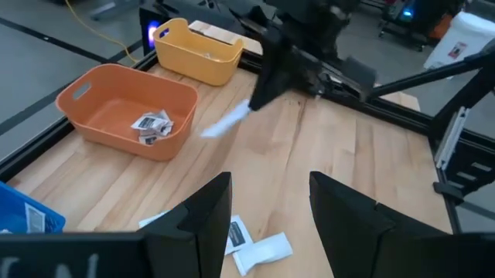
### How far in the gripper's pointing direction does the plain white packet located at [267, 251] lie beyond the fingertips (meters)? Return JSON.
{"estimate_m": 0.196}

